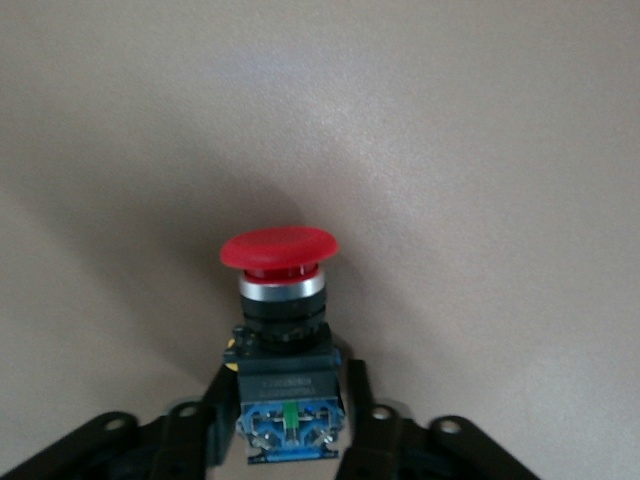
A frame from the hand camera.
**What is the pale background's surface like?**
Plain, with a soft sheen and shadows

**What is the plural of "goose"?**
Geese

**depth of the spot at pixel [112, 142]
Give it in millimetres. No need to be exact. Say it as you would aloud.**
one hundred thirty-nine millimetres

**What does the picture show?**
A black gripper holds a red mushroom-style push button with a blue base in front of a plain, pale surface.

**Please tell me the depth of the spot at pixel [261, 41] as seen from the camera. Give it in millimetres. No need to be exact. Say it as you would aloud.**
one hundred thirty-seven millimetres

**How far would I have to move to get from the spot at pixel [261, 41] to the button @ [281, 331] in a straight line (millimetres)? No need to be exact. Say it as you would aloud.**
one hundred one millimetres

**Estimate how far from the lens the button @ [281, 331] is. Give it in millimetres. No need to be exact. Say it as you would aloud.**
one hundred twenty-four millimetres

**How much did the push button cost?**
The photo can't tell me its price.

